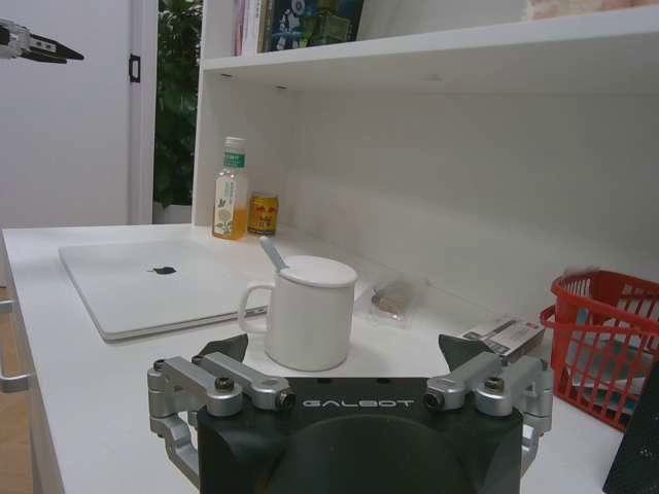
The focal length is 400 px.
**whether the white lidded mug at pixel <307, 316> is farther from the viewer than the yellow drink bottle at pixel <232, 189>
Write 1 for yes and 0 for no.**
0

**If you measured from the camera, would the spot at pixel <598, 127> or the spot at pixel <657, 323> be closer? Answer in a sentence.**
Depth-wise, of the spot at pixel <598, 127> and the spot at pixel <657, 323>, the nearer is the spot at pixel <657, 323>.

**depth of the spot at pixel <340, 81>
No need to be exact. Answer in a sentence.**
The depth of the spot at pixel <340, 81> is 0.72m.

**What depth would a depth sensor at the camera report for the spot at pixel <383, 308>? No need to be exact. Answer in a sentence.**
The camera is separated from the spot at pixel <383, 308> by 0.56m.

